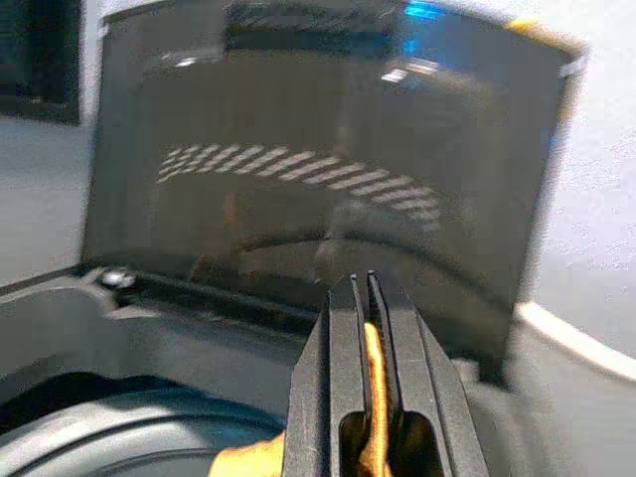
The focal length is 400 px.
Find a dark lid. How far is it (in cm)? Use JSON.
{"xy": [288, 148], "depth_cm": 35.8}
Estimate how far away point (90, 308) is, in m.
0.377
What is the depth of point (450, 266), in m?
0.326
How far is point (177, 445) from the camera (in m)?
0.414
